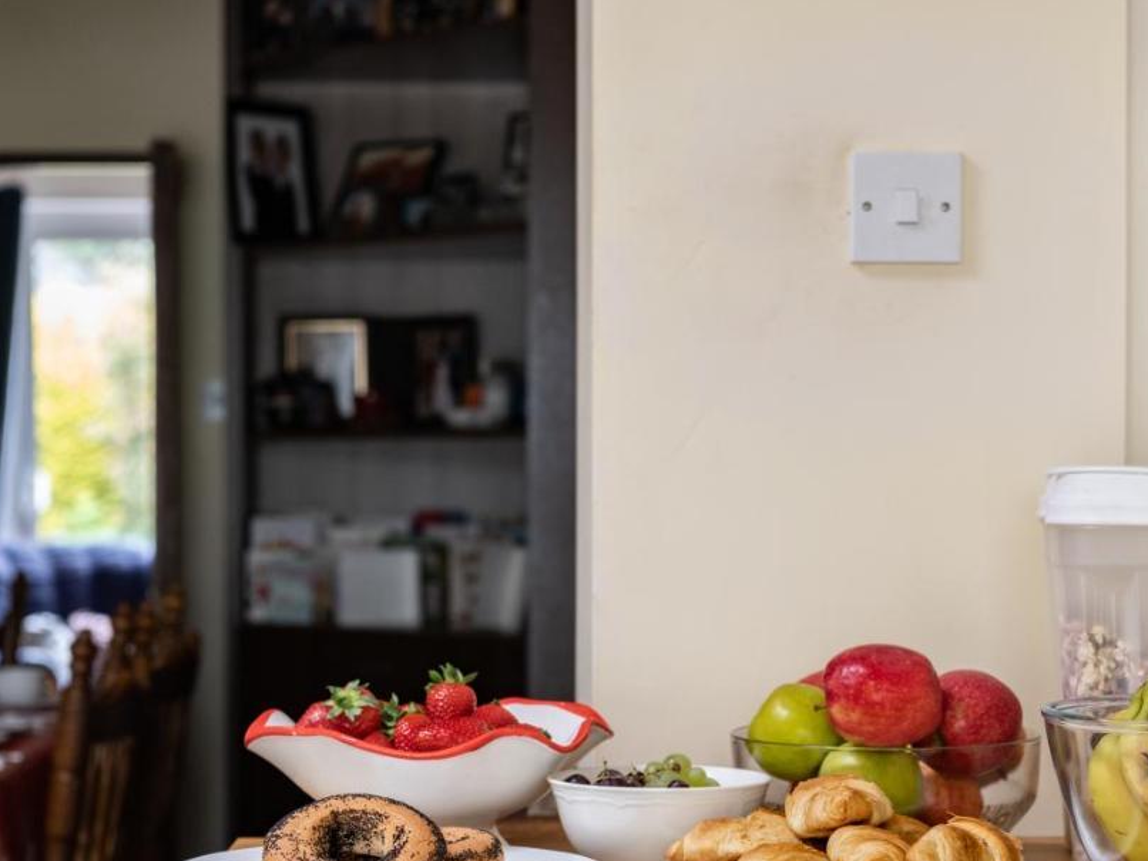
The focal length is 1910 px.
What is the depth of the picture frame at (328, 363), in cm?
445.7
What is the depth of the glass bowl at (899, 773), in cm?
125.5
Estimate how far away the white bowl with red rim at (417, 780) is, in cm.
122.9
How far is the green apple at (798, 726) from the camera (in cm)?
127.2
